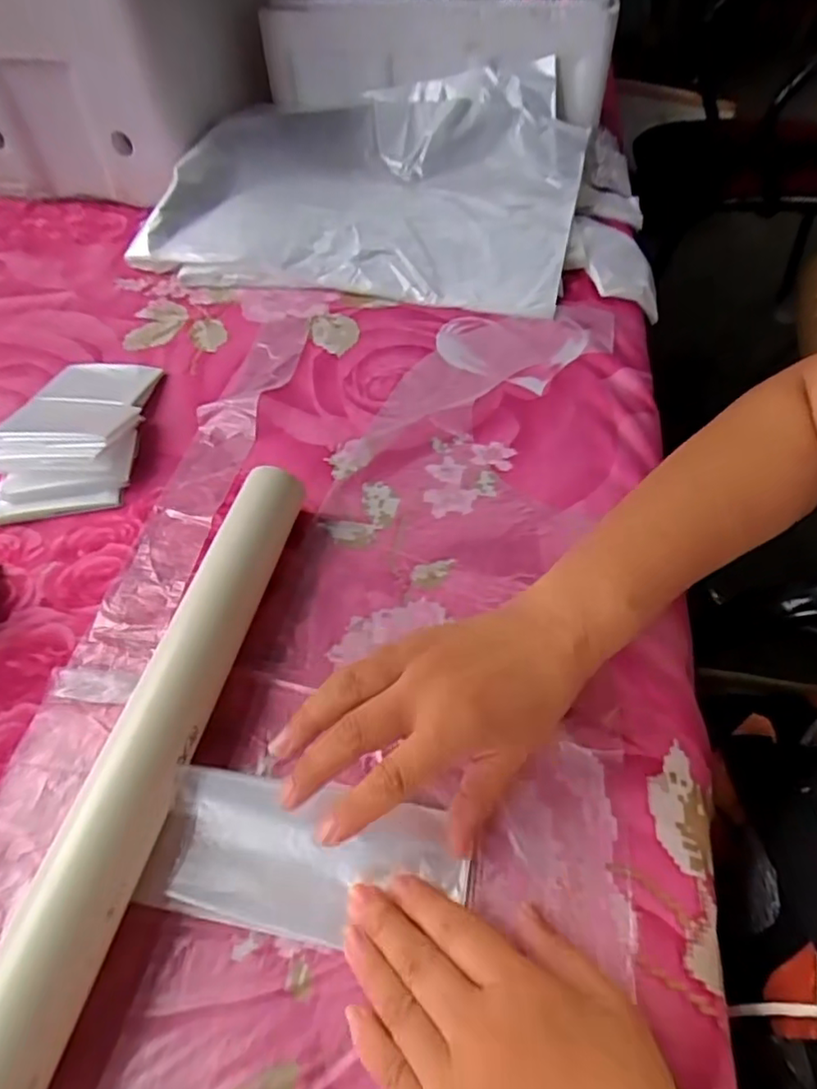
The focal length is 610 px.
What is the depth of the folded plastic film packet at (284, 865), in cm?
27.8
